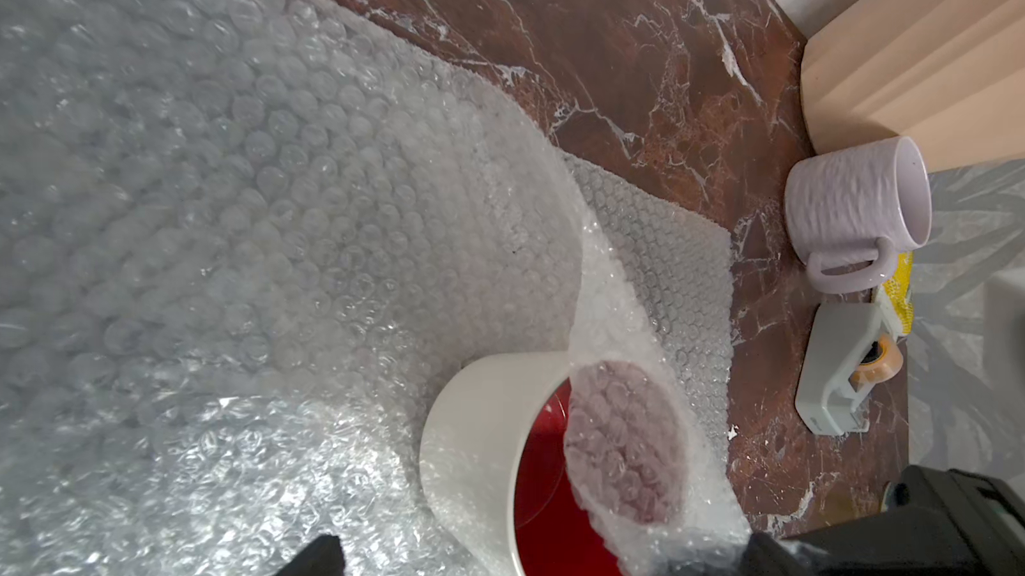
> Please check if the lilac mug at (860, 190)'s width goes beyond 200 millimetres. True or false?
False.
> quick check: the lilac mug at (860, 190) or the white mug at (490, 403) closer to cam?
white mug
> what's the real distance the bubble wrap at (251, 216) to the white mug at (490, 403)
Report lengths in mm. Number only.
112
